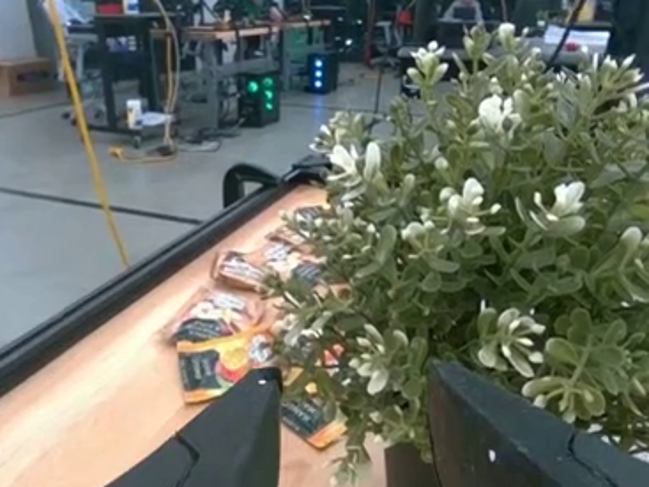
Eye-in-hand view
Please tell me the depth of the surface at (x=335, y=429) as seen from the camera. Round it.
About 34 cm
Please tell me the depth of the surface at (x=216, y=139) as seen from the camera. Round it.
About 434 cm
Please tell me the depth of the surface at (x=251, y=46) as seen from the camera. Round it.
About 486 cm
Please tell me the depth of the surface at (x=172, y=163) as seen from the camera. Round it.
About 376 cm
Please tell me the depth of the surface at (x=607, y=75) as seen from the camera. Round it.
About 18 cm
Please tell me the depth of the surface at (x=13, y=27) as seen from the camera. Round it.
About 570 cm
